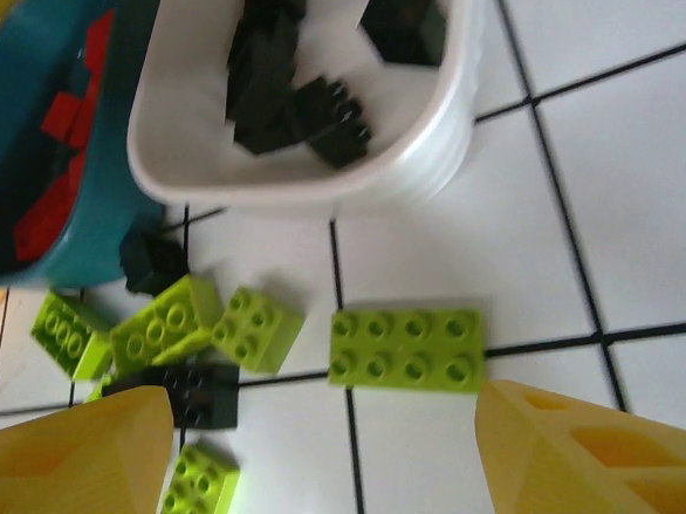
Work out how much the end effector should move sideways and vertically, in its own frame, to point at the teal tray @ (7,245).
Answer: left: 22.7 cm; down: 8.3 cm
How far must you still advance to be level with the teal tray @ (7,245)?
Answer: 23.1 cm
